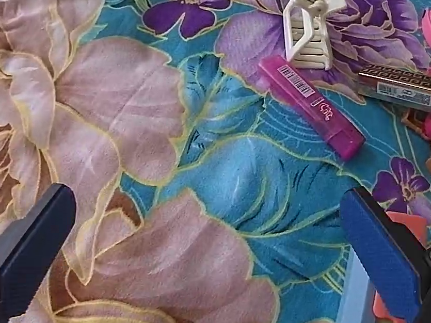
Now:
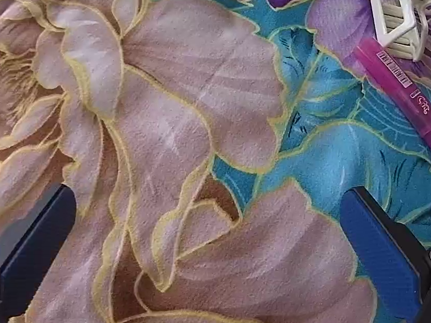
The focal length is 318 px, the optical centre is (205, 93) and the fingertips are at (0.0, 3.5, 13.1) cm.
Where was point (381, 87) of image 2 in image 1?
[284, 99]
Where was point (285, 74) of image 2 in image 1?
[187, 97]
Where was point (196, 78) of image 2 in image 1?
[111, 109]
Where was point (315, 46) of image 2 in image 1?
[220, 69]
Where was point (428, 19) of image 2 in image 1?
[344, 26]
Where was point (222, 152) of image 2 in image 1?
[128, 169]
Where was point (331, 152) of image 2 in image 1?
[228, 163]
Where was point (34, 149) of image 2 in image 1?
out of view
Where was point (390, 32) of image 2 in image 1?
[294, 45]
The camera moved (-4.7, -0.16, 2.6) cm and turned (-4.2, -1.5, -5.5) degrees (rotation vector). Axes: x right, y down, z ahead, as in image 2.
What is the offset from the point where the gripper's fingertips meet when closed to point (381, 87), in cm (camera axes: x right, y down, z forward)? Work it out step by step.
Same point in image 1: (284, 99)
Lens distortion: too large to triangulate
Estimated depth ~ 16.1 cm
Right of the camera ~ 10.0 cm
Down from the camera ~ -0.4 cm
Offset = (right, down, depth) - fingertips = (10.0, -0.4, 16.1) - (0.0, 3.5, 13.1) = (10.0, -3.9, 3.0) cm
If I closed now, would that point be between the fingertips? no
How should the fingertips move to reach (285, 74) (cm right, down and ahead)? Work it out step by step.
Same point in image 1: (187, 97)
Lens distortion: small
Corrected for the turn = (187, 97) rotated by (4.2, 1.5, 5.5) degrees = (196, 72)
Disparity in x = 196 - 285 = -89 px
Pixels from centre = 196 - 205 = -9 px
Depth = (focal length * move right - pixels from centre * move ahead) / disparity = (318 * (-4.7) - (-9) * 2.6) / (-89) = (-1494.6 - (-23.4)) / (-89) = -1471.2 / (-89) = 16.5 cm
Right of the camera = (x - centre x) * depth / focal length = (285 - 205) * 16.5 / 318 = 4.2 cm
Down from the camera = (y - centre y) * depth / focal length = (74 - 93) * 16.5 / 318 = -1.0 cm
Offset = (right, down, depth) - fingertips = (4.2, -1.0, 16.5) - (0.0, 3.5, 13.1) = (4.2, -4.5, 3.4) cm
If I closed now, would that point be between the fingertips? no
